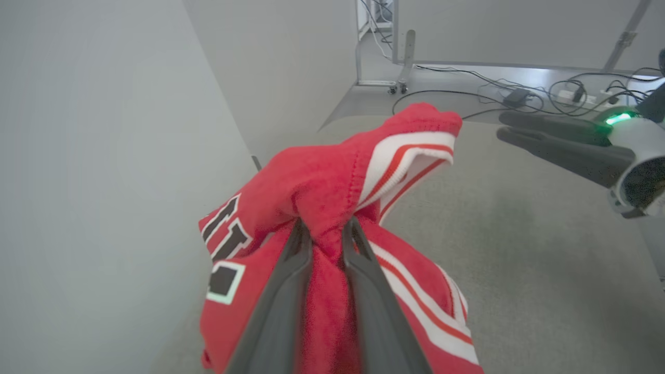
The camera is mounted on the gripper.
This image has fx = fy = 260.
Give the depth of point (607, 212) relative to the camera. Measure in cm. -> approx. 31.1 cm
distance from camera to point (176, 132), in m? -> approx. 0.351 m
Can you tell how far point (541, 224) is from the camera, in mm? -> approx. 305 mm
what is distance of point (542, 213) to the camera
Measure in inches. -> approx. 12.4 in
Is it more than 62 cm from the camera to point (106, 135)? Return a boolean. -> false
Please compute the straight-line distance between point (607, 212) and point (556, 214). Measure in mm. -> approx. 70 mm
